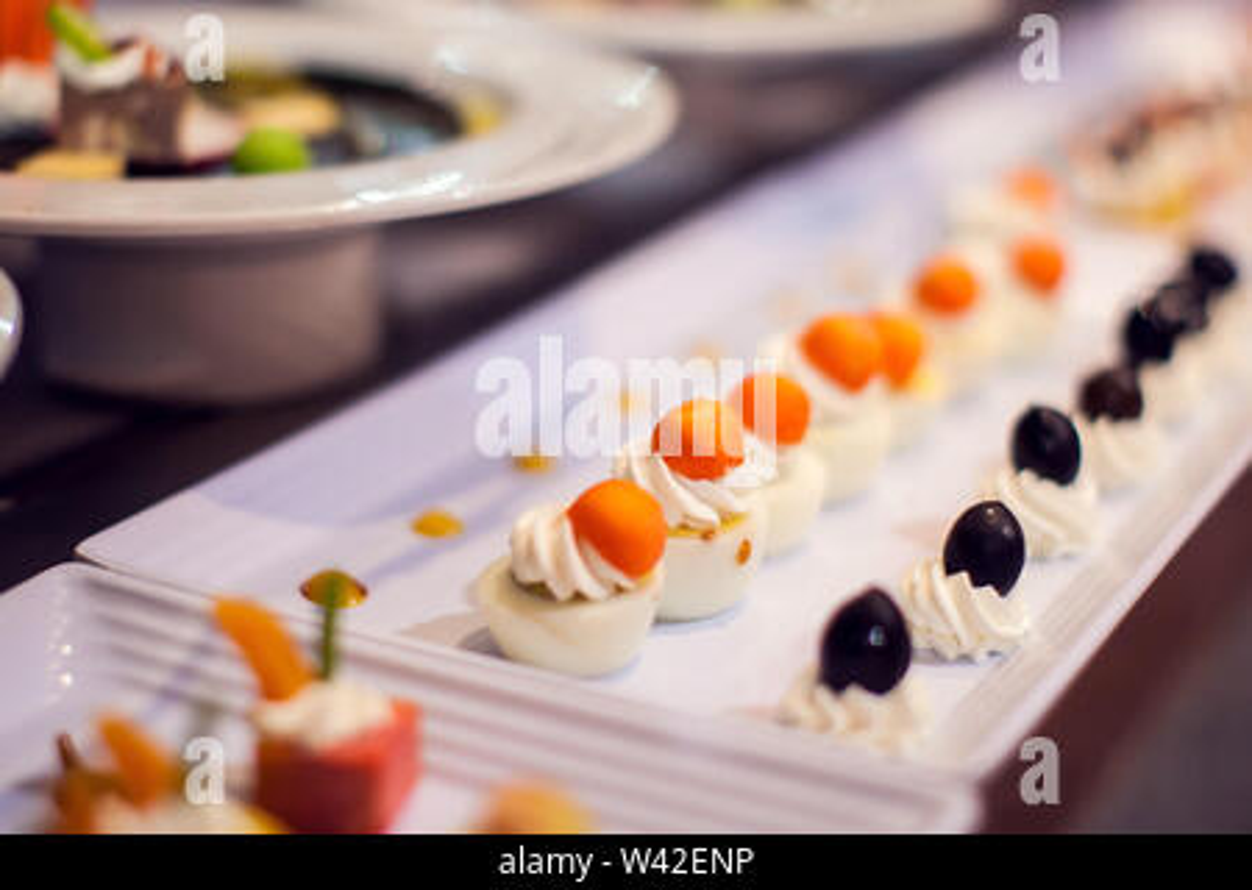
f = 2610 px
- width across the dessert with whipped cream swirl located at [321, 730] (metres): 0.033
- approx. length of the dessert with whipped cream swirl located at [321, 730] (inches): 2.4
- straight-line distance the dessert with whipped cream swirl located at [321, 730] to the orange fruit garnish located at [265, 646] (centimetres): 2.5
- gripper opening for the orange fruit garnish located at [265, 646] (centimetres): 1.1
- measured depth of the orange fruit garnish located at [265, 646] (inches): 23.4
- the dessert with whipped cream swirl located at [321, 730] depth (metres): 0.582
